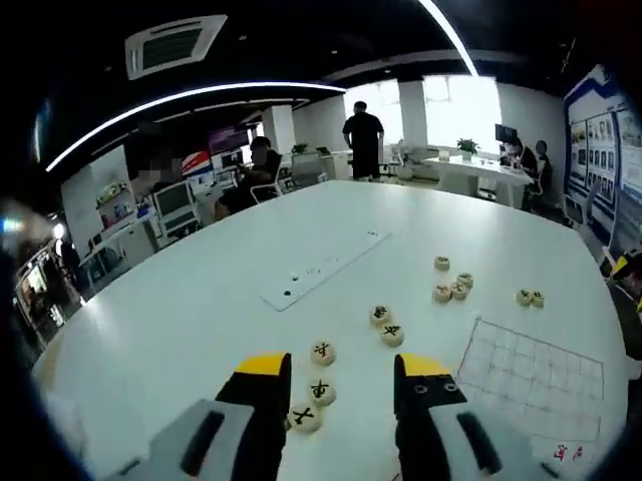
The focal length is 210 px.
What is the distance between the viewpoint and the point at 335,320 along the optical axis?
253 mm

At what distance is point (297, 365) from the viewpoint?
0.201 meters

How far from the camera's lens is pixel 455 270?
305 millimetres

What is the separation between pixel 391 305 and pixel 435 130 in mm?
4681

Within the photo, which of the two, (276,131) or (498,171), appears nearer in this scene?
(498,171)

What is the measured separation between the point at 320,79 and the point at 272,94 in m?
1.328

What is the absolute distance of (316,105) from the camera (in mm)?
4825

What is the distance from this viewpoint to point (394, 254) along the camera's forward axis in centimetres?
37.0

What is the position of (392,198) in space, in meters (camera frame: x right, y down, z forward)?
(0.187, -0.201, 0.666)

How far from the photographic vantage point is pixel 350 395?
16.6cm

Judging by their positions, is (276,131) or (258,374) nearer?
(258,374)

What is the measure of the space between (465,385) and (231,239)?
58.2 cm

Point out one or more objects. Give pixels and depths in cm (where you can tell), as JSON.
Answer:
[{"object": "chessboard", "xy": [532, 377]}, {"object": "white worktop", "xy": [202, 312], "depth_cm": 28.3}]

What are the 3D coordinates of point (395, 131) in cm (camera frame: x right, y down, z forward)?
(134.4, -290.1, 403.2)

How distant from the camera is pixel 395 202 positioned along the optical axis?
624mm

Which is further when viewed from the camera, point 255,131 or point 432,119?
point 255,131

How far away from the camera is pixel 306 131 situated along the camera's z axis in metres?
5.446

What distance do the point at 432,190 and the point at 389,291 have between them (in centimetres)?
60.6
